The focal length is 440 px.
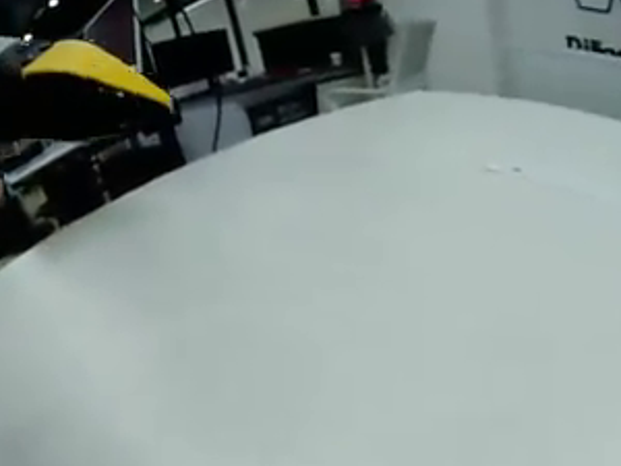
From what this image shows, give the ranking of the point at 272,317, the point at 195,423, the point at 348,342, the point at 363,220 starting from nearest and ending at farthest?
the point at 195,423 < the point at 348,342 < the point at 272,317 < the point at 363,220

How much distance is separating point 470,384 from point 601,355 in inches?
3.13

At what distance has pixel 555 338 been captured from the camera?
20.5 cm

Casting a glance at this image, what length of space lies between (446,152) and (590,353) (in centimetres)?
37.7

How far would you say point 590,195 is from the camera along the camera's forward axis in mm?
382

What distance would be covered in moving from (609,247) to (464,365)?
19.1 cm

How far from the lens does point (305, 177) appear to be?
1.646 feet

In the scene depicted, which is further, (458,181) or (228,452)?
(458,181)

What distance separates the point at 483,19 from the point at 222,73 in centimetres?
158.1

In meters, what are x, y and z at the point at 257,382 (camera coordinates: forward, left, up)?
(0.208, 0.026, -0.074)

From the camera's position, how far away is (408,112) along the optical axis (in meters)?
0.798

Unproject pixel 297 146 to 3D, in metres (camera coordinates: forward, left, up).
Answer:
(0.653, 0.019, 0.132)

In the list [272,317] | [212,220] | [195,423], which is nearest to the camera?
[195,423]

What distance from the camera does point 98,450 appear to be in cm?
17.9

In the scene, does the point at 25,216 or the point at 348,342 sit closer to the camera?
the point at 348,342

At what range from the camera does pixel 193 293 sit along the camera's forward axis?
302mm

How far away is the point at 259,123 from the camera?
2119 mm

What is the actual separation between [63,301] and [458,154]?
18.18 inches

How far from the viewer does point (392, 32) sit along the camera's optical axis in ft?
7.105

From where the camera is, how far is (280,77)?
230.3 centimetres

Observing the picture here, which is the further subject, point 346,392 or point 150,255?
point 150,255

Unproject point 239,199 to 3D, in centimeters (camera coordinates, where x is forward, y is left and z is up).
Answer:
(46.8, 7.5, 3.7)

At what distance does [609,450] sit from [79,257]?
47.4cm
